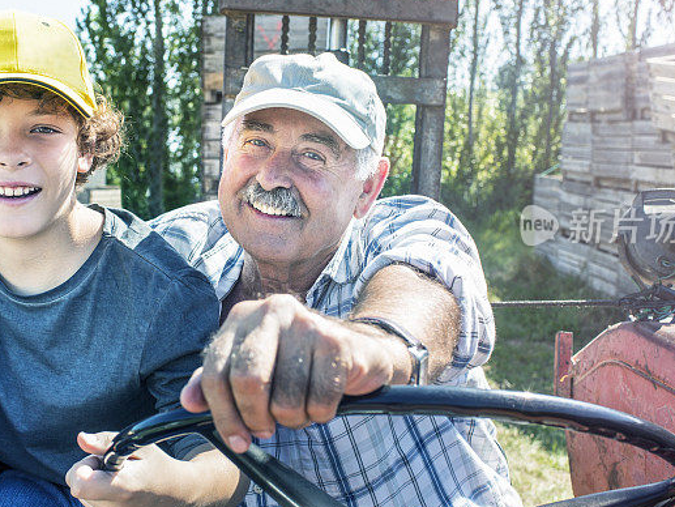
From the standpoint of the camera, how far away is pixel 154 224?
6.75 feet

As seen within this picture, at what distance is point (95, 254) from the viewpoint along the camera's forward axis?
5.24ft

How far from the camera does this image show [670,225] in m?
1.76

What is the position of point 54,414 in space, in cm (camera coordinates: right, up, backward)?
(-56, -32, -151)

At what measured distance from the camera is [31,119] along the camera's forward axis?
1510 millimetres

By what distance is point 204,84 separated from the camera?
622 centimetres

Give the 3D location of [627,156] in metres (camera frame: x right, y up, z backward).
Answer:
(2.47, 0.84, -6.75)

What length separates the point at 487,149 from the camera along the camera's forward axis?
11259mm

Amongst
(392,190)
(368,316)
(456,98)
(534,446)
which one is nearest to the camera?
(368,316)

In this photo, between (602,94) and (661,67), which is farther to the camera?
(602,94)

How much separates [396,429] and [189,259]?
65 centimetres

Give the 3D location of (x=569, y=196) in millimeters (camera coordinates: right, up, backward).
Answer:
(2281, 563, -7740)

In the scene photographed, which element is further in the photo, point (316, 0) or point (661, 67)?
point (661, 67)

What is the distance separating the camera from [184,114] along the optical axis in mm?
8503

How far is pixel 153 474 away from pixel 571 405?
61 cm

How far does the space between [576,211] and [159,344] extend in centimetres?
658

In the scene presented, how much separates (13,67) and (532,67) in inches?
419

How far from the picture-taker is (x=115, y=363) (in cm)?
149

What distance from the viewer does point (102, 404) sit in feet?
4.95

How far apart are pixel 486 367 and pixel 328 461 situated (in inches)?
147

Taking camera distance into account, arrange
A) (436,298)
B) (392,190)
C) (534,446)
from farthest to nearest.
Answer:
(392,190), (534,446), (436,298)

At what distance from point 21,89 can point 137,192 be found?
700cm

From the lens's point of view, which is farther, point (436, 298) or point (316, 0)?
point (316, 0)
